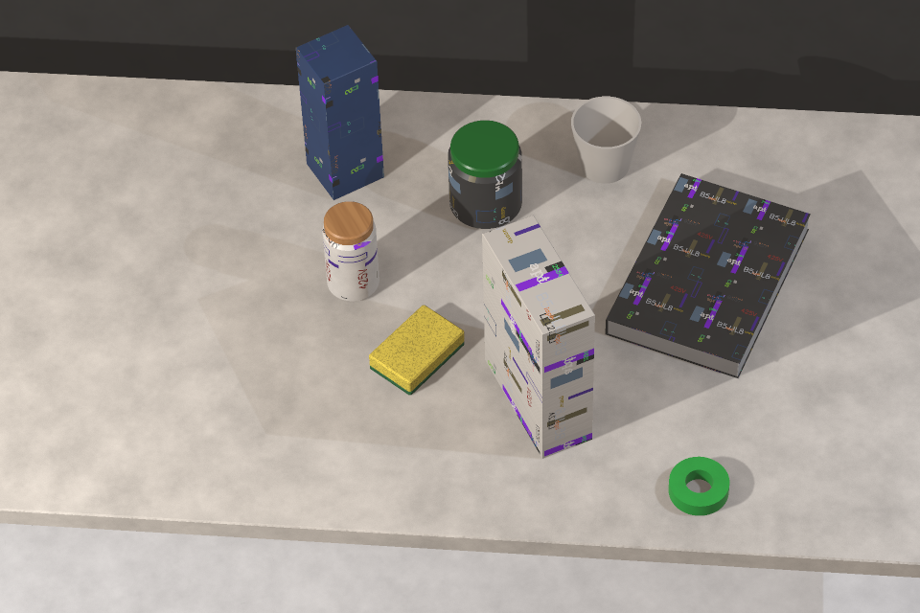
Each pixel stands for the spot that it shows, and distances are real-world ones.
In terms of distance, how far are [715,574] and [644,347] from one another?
0.634 metres

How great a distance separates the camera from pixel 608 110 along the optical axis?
3.644 meters

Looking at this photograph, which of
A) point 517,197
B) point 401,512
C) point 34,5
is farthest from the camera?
point 34,5

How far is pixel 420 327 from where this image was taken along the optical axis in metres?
3.486

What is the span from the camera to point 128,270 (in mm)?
3582

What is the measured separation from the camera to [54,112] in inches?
147.39

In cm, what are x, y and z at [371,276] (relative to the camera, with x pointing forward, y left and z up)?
(351.8, 10.6, 3.6)

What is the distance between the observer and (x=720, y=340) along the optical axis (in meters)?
3.459

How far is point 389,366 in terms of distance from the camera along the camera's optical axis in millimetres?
3451

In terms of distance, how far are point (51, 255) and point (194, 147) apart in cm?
23.8

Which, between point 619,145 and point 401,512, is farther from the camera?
point 619,145

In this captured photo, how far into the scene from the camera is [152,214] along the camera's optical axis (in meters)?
3.636

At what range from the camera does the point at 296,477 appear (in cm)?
338.8

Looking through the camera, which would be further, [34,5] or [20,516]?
[34,5]

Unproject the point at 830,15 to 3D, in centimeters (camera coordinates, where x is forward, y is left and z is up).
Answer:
(385.3, -48.4, 38.0)

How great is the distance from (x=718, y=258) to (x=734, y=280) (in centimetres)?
3.8

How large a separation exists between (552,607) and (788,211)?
0.725 m
